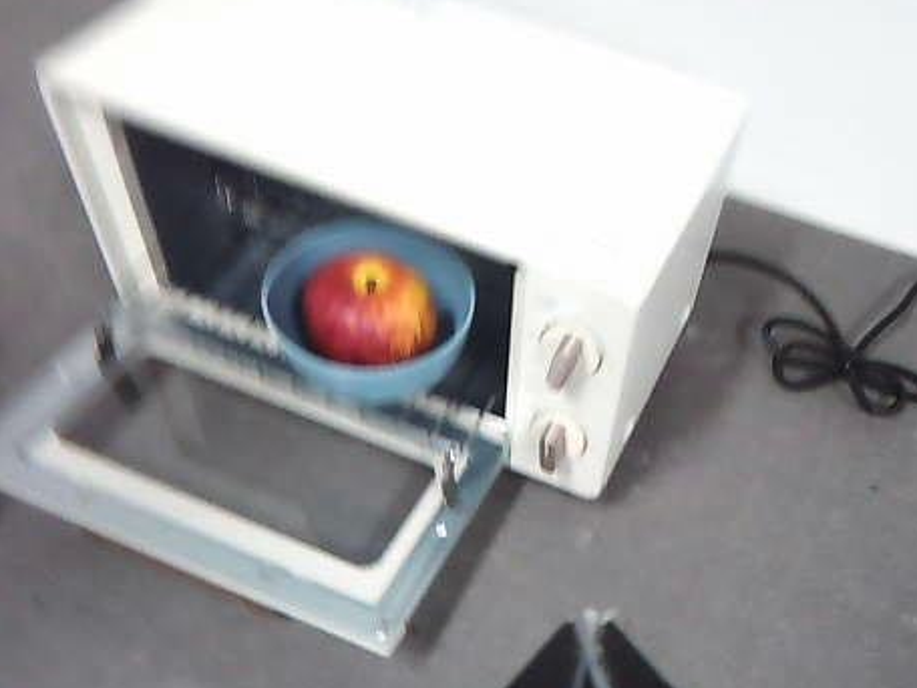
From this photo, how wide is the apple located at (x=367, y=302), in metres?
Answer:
0.076
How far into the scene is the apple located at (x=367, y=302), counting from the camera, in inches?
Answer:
20.3
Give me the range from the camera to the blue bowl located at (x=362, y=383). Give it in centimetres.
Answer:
50.7
